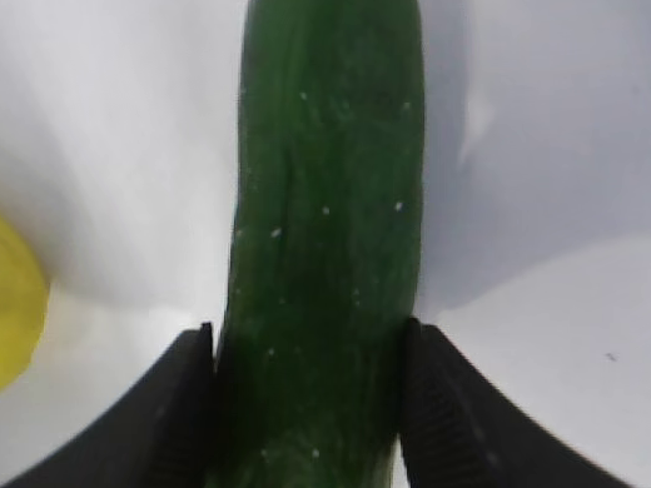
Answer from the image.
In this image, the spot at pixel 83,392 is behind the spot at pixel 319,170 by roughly 2.3 inches.
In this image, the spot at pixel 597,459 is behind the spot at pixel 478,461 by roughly 2.3 inches.
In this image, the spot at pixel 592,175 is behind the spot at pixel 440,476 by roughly 1.4 inches.
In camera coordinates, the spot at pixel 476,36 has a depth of 5.2 inches.
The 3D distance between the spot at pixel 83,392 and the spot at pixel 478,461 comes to 4.7 inches.
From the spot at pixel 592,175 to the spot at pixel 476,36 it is 1.5 inches.
